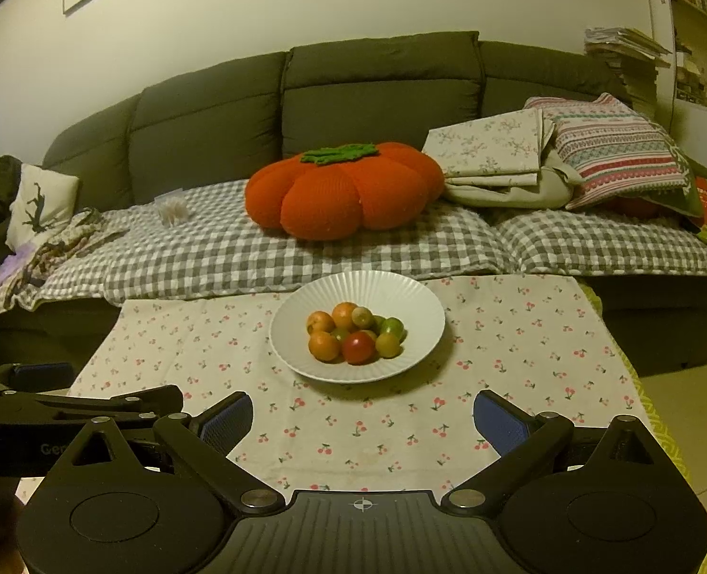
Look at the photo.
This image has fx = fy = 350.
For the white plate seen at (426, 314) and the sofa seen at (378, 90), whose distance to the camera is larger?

The sofa is the more distant one.

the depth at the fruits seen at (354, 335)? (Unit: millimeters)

388 millimeters.

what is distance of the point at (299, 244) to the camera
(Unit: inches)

Roughly 22.6 inches.

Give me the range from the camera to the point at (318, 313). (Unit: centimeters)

43.1 centimeters or so.

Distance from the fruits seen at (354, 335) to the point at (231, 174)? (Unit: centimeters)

Roughly 80.6 centimeters.

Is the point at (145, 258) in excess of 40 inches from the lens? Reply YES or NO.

NO

